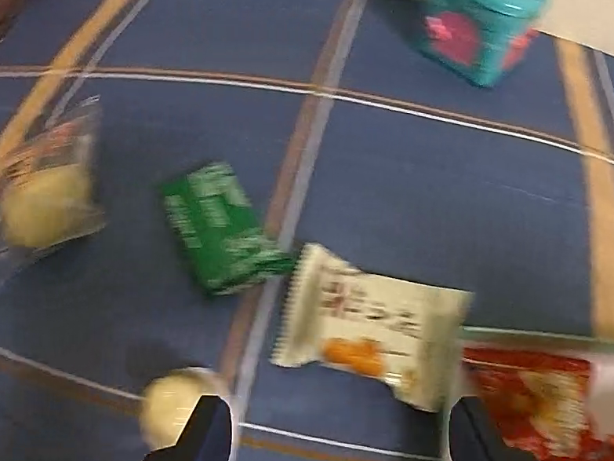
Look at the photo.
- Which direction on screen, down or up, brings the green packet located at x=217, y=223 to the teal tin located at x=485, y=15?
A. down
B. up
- B. up
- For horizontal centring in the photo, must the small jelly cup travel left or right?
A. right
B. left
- A. right
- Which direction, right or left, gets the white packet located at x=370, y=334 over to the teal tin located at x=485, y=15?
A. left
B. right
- B. right
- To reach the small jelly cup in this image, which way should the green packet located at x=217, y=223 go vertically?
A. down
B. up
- A. down
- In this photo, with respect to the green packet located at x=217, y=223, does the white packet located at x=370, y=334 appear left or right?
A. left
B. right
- B. right
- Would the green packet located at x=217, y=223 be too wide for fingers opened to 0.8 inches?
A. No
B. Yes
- B. Yes
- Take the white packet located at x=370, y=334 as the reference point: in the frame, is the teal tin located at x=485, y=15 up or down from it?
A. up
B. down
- A. up
